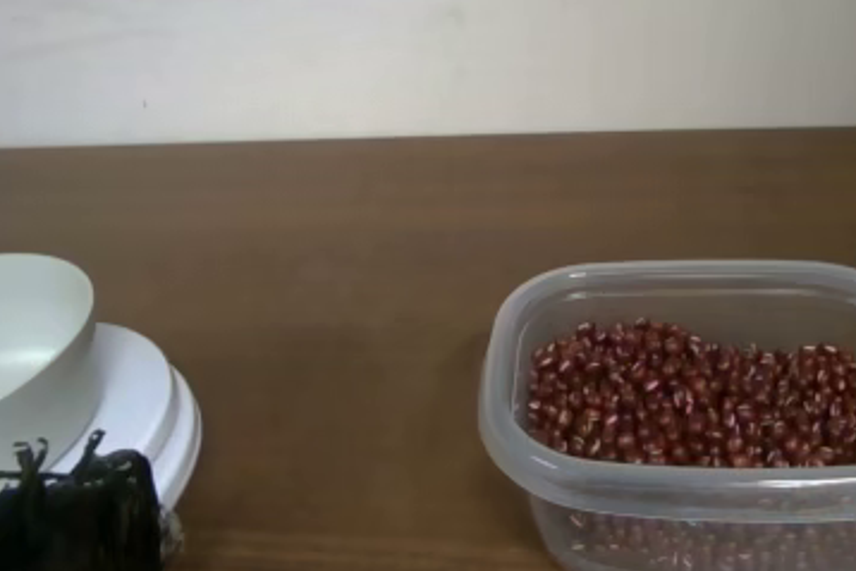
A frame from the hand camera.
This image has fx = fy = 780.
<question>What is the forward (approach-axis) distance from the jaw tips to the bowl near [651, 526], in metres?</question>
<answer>roughly 0.107 metres</answer>
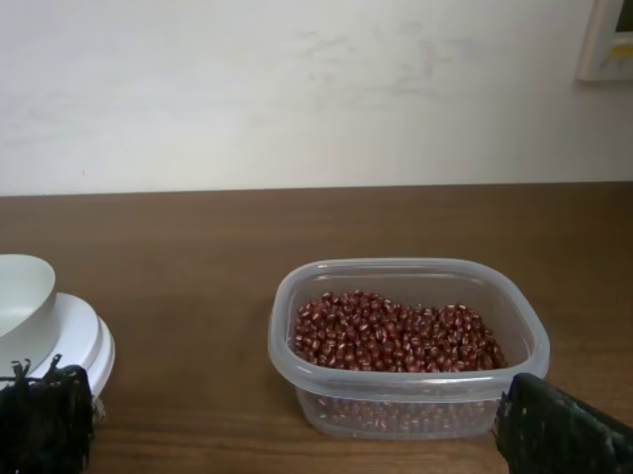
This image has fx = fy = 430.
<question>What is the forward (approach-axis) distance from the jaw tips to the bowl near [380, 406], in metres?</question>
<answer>roughly 0.107 metres</answer>
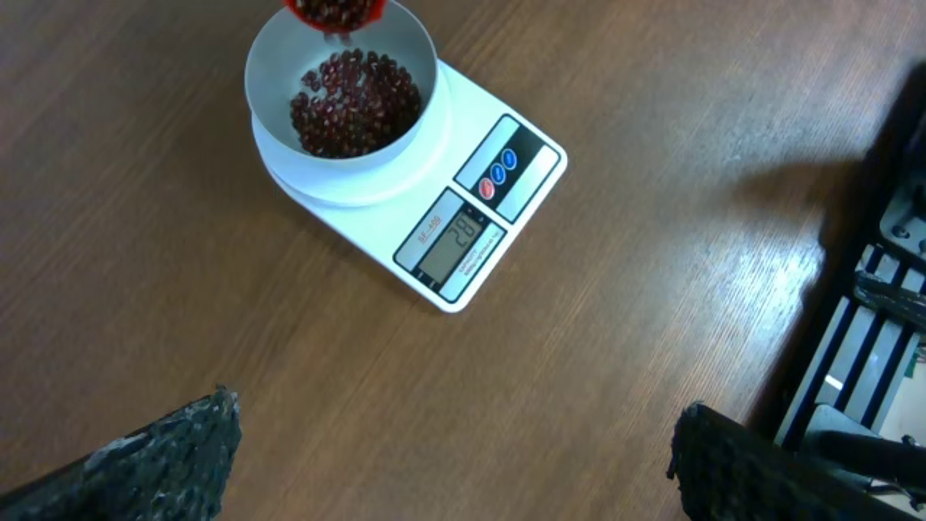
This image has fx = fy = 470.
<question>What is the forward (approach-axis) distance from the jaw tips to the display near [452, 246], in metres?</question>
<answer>roughly 0.240 metres</answer>
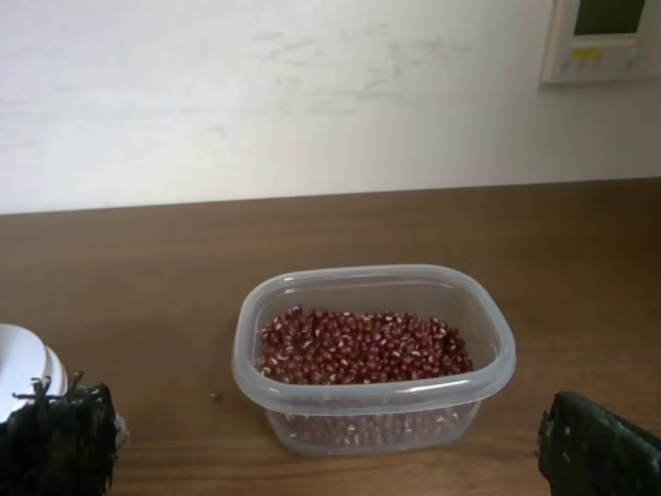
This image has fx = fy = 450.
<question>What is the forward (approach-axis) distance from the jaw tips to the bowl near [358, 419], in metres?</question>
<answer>roughly 0.111 metres</answer>
